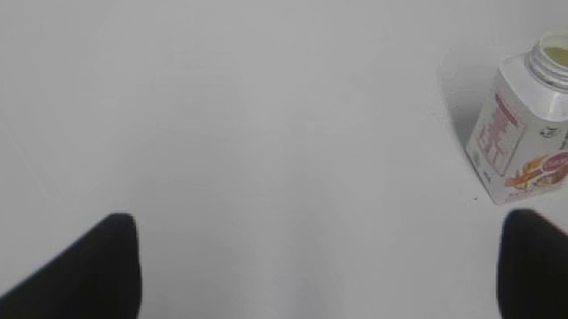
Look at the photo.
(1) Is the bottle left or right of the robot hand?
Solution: right
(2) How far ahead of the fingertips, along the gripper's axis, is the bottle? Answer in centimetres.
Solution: 20.9
